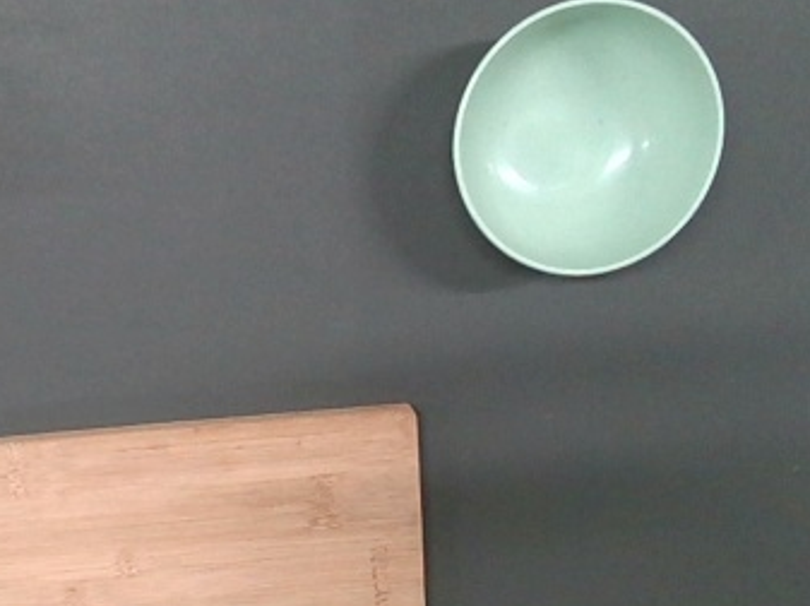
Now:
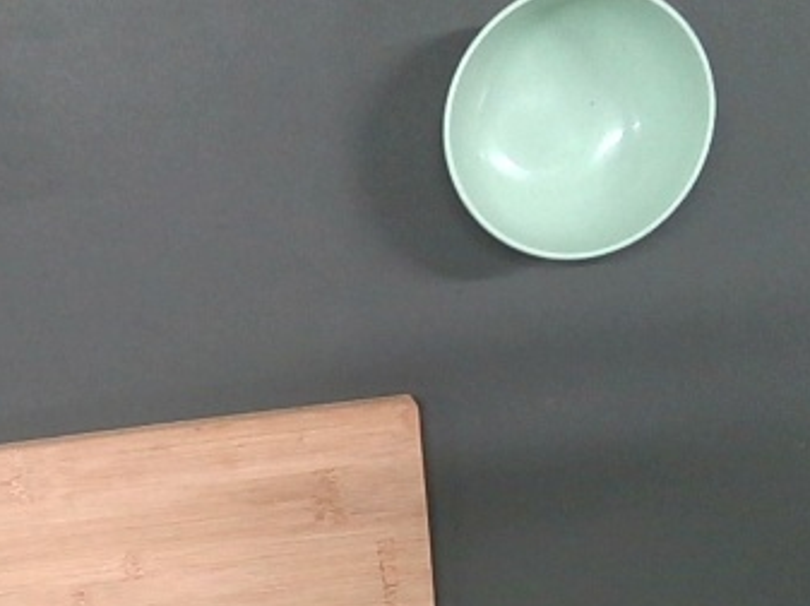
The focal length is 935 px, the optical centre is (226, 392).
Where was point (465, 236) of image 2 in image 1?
[471, 248]
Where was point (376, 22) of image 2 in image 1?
[390, 32]
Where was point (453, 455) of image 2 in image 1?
[449, 466]
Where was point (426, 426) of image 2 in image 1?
[424, 435]
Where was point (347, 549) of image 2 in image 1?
[340, 555]
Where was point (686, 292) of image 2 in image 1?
[687, 312]
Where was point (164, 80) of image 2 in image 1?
[177, 81]
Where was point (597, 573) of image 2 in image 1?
[588, 588]
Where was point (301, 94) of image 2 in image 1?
[313, 100]
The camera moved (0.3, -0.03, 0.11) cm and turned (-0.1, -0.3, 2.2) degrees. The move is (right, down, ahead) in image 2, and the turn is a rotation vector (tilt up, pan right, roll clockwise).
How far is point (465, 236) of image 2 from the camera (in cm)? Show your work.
Match in image 1: (471, 248)
Lens distortion: small
With the camera's turn undone = (471, 248) rotated by (0.1, 0.3, -2.2) degrees = (471, 237)
Disparity in x = 471 - 465 = 6 px, too small to triangulate
Estimated depth: about 53.1 cm
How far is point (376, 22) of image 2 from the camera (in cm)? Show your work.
Match in image 1: (390, 32)
Lens distortion: small
With the camera's turn undone = (390, 32) rotated by (0.1, 0.3, -2.2) degrees = (381, 24)
Disparity in x = 381 - 376 = 5 px, too small to triangulate
Estimated depth: about 50.2 cm
